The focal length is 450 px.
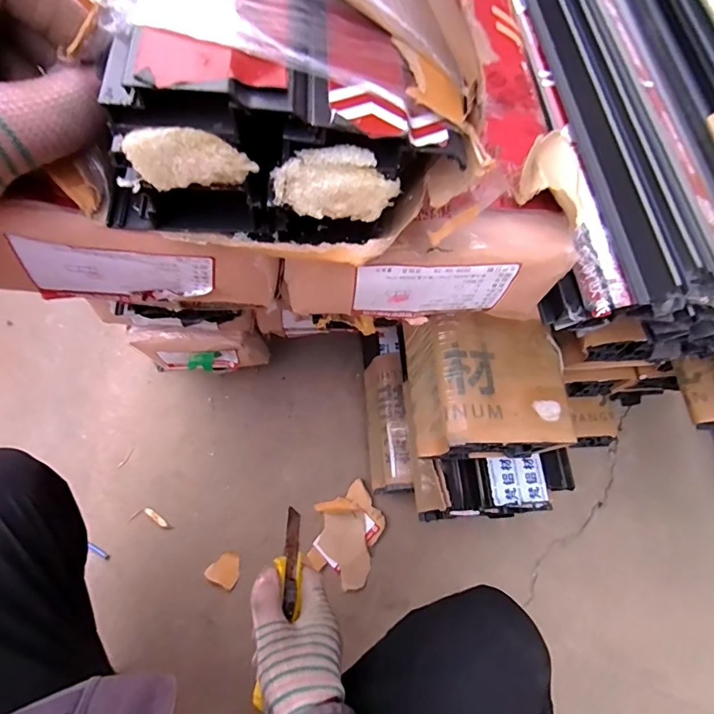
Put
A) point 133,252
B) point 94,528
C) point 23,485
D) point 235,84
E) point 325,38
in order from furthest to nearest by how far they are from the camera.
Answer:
point 94,528 → point 23,485 → point 133,252 → point 325,38 → point 235,84

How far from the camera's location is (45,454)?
0.720 meters

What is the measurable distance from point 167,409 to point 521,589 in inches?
25.54

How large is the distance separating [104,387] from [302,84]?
0.749m

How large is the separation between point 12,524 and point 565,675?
0.757 meters

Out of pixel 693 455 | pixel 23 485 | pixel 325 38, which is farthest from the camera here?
pixel 693 455

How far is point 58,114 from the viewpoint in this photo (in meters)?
0.185

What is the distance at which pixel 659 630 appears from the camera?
711 millimetres

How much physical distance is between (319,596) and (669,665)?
61.9 centimetres

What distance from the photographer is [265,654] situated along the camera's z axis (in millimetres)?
384

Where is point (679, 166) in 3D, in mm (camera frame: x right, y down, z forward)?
(236, -140, 333)

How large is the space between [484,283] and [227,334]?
37.0 cm

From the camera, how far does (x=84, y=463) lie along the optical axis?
725mm

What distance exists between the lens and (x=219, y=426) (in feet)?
2.571

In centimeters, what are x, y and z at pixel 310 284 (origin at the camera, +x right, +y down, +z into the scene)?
(-2.9, -4.5, 27.9)

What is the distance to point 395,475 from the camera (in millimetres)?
667

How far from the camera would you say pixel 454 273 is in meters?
0.272

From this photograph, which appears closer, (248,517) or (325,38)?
(325,38)

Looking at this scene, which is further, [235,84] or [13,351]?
[13,351]

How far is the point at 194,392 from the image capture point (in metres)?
0.792

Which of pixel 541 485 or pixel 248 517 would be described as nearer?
pixel 541 485

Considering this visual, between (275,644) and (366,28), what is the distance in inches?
17.21

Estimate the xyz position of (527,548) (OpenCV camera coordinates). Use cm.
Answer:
(27.6, 31.0, 73.6)
